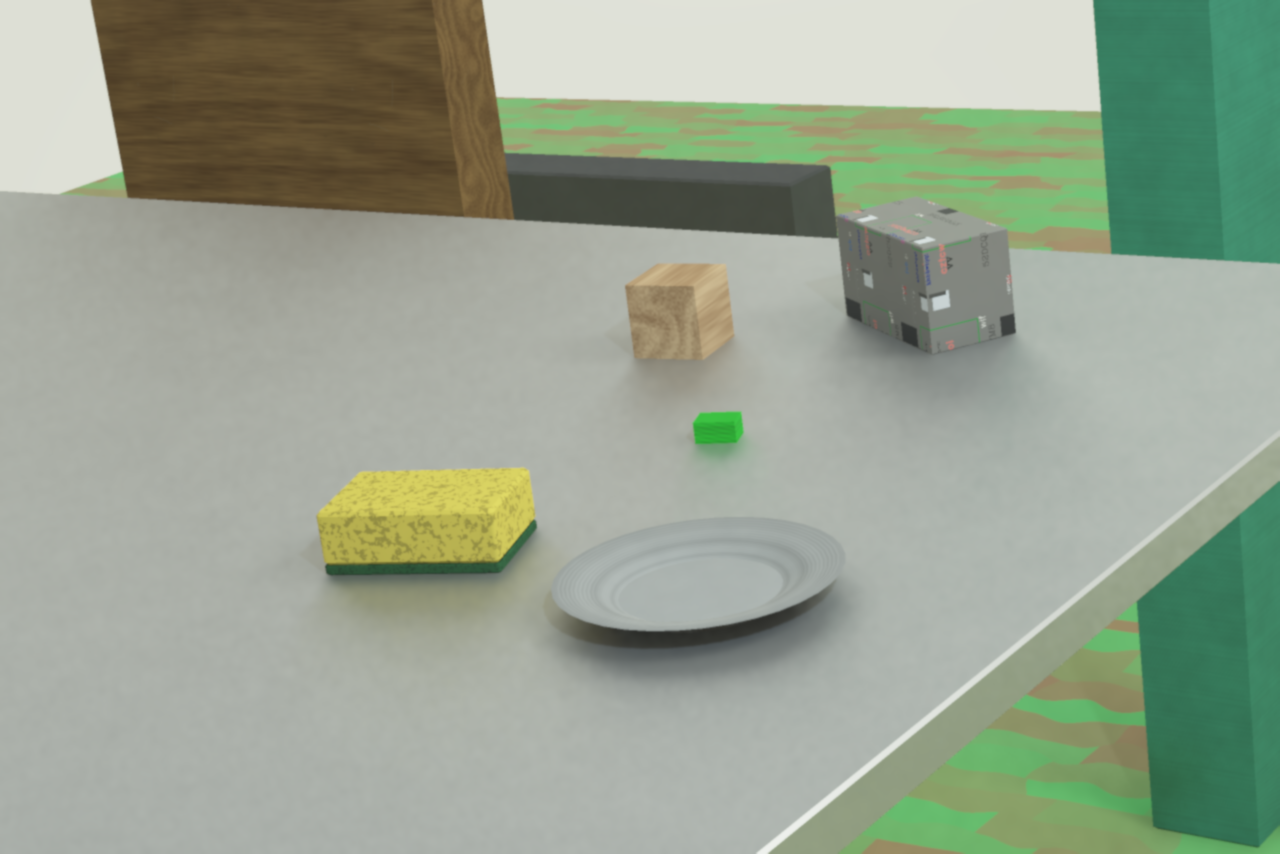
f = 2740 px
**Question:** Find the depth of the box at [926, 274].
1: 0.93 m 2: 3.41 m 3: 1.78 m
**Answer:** 3: 1.78 m

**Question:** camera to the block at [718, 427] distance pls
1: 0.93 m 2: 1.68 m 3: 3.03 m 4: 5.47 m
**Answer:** 2: 1.68 m

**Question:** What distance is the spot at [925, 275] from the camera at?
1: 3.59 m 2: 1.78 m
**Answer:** 2: 1.78 m

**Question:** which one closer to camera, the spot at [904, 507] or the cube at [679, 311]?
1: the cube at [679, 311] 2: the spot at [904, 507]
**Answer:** 2: the spot at [904, 507]

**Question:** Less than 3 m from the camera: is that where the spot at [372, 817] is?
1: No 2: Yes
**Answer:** 2: Yes

